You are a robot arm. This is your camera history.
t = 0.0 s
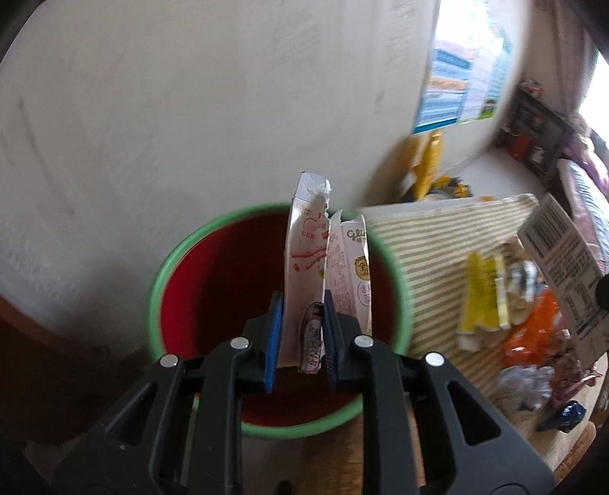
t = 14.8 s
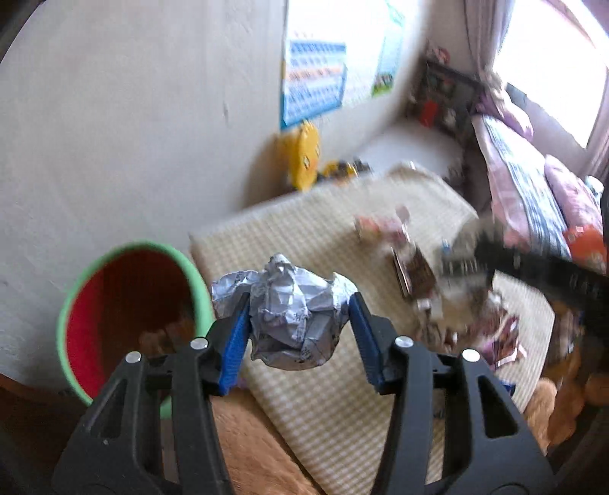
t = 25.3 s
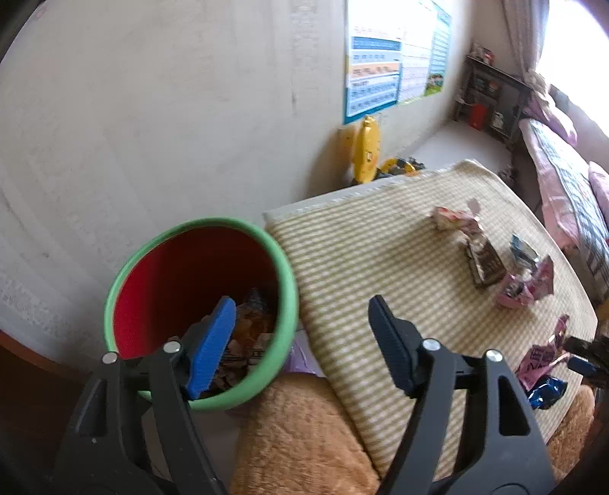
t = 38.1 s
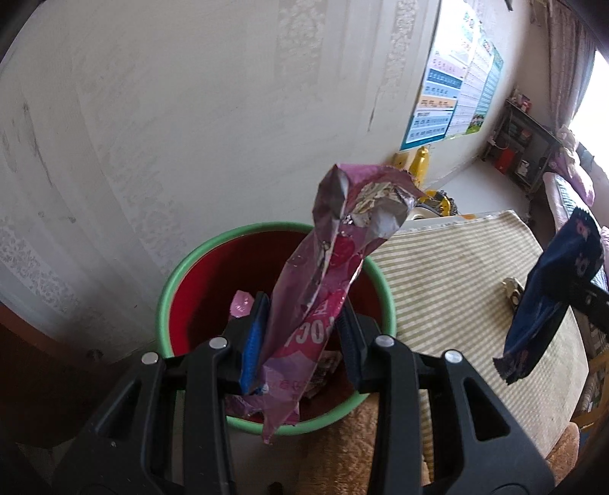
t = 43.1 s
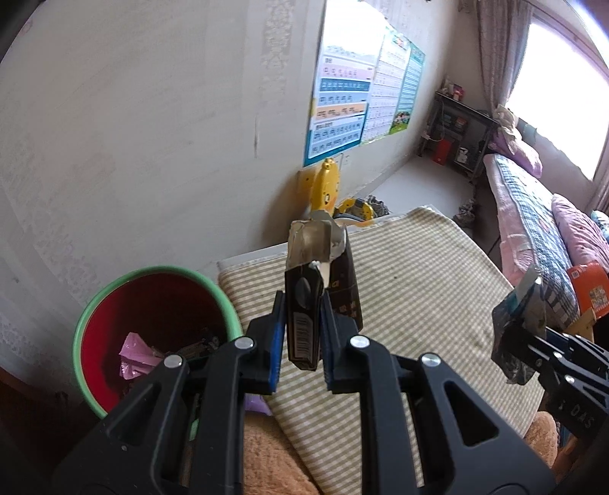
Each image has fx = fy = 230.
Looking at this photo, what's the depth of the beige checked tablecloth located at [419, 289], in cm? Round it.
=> 35
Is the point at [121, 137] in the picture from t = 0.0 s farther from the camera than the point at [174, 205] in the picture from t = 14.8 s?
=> no
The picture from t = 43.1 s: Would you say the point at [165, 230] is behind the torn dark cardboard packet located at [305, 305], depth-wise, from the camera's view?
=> yes
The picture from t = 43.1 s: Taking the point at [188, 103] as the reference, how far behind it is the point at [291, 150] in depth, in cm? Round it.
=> 30
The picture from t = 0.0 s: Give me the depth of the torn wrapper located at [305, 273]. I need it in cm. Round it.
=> 12
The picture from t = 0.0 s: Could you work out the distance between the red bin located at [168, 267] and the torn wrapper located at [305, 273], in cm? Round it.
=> 17
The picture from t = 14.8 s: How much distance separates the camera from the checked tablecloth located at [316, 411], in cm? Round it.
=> 20
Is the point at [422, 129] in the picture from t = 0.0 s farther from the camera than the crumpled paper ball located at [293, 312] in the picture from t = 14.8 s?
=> yes
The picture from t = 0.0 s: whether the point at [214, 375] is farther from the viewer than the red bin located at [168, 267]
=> no
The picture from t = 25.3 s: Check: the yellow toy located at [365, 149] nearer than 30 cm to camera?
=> no
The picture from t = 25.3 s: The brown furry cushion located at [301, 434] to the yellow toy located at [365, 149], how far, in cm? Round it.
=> 69
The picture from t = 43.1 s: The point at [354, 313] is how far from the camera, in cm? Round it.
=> 14
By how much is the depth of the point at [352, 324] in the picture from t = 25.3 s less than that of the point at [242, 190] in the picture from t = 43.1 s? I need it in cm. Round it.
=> 32
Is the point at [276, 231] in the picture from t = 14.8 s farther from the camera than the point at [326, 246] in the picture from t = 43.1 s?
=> yes
